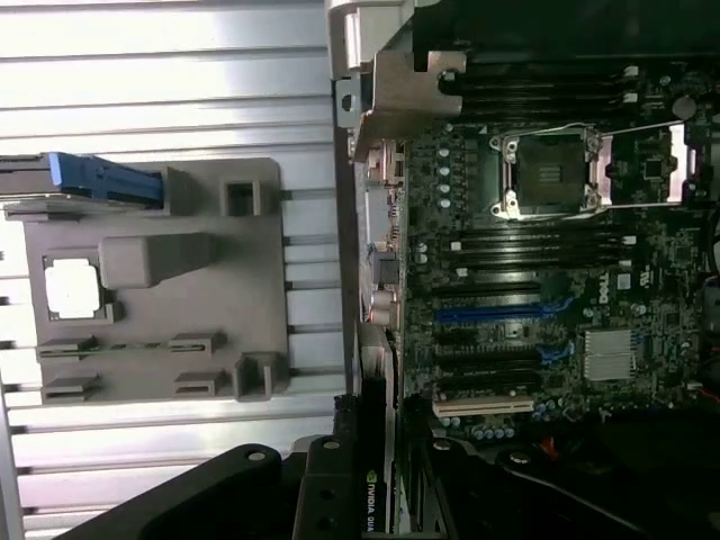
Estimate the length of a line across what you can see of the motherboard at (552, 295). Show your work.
True size ≈ 30.6 cm
Opposite edges: (551, 422), (556, 65)
Apparent size = √((556 - 551)² + (422 - 65)²) = 357 px
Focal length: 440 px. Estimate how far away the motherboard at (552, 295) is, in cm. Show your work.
Distance from the camera = focal length · true size / apparent size = 440 · 30.6 / 357 = 37.7 cm
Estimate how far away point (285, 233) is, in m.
0.39
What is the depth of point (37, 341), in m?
0.39
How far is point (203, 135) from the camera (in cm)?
37.9
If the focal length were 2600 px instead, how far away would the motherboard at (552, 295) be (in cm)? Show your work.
Distance from the camera = focal length · true size / apparent size = 2600 · 30.6 / 357 = 222.9 cm
